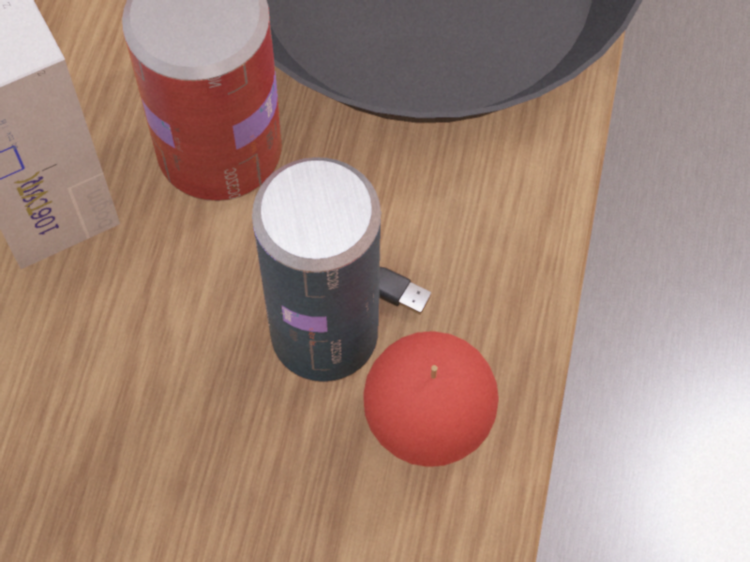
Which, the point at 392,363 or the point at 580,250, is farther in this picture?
the point at 580,250

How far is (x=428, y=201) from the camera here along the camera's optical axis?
29.27 inches

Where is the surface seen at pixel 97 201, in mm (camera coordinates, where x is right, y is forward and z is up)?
(-136, 707, 39)

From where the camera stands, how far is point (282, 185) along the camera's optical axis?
59.4cm

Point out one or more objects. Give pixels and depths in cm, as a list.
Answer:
- USB stick (402, 291): 71.2 cm

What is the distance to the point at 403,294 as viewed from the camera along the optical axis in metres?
0.71

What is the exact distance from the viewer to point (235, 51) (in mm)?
636

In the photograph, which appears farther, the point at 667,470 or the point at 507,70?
the point at 667,470

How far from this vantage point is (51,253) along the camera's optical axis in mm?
726

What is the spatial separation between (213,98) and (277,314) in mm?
102

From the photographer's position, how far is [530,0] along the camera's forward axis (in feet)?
2.60

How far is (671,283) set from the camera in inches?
68.95

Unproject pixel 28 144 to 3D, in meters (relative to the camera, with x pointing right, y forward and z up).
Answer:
(-0.154, 0.638, 0.060)

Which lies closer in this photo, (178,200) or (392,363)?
(392,363)

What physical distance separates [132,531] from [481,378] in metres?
0.18

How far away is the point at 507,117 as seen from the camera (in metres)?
0.77

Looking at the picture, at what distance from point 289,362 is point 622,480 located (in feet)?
3.37

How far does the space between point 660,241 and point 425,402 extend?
118.9 cm
